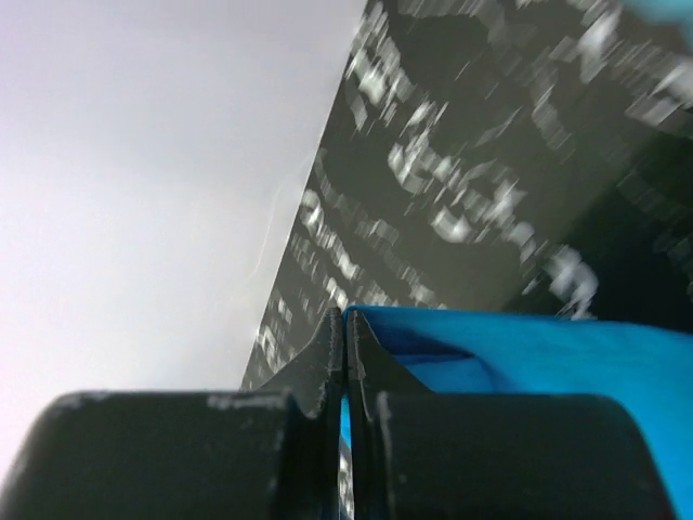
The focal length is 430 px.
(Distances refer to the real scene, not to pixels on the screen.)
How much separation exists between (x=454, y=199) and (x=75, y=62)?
20.8 centimetres

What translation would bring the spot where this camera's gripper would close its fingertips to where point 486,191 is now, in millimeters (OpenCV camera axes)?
(75, -59, 79)

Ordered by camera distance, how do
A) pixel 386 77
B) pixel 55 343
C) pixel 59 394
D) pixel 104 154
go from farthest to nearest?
pixel 59 394 > pixel 55 343 > pixel 386 77 > pixel 104 154

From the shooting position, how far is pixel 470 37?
0.706 ft

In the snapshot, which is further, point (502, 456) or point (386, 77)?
point (386, 77)

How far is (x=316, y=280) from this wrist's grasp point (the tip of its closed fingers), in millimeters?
241

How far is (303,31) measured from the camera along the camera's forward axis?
26.1 cm

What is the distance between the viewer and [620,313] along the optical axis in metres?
0.188

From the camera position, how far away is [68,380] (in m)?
0.384

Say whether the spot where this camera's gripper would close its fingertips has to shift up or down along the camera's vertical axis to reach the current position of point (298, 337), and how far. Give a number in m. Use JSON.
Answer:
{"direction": "down", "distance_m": 0.057}

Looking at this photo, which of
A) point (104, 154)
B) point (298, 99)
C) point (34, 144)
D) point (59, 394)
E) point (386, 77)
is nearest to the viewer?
point (34, 144)

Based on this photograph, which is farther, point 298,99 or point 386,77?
point 298,99

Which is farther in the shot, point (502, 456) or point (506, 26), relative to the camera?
point (506, 26)

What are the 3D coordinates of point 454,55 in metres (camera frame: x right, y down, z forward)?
(0.055, -0.112, 0.225)

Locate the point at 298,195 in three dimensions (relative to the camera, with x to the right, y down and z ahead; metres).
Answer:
(-0.046, -0.061, 0.376)

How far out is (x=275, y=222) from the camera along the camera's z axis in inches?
15.21

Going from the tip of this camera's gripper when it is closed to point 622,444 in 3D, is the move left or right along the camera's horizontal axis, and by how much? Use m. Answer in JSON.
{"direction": "right", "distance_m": 0.022}

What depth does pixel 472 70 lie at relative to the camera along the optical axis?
0.219 metres

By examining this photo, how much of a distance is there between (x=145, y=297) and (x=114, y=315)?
0.029 m

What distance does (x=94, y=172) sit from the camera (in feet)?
0.822

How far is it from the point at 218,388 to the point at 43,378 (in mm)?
255

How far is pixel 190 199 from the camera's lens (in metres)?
0.309

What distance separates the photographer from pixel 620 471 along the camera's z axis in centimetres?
3.0

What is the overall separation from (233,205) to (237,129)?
0.234ft

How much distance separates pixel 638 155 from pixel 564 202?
0.035 m

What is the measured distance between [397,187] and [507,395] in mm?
254

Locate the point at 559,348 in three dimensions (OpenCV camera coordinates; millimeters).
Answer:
(96, 38, 193)
